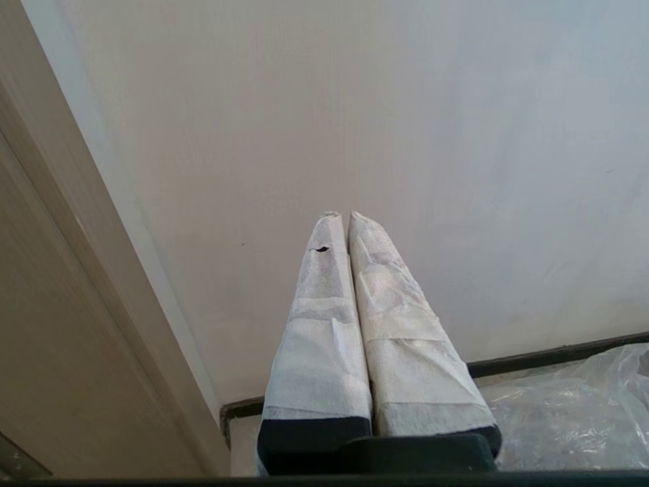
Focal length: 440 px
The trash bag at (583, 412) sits 25.1 inches from the camera.
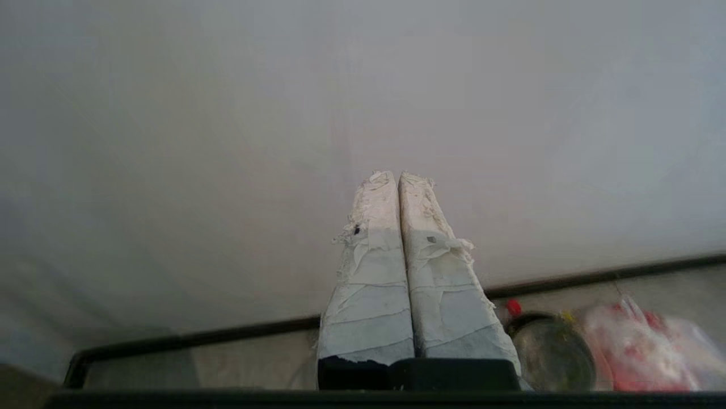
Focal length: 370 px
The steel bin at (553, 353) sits 27.2 inches from the camera.
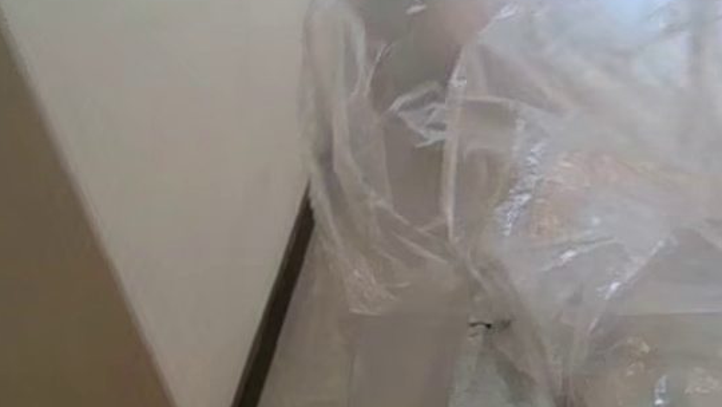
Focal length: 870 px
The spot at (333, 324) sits 45.0 inches from the camera.
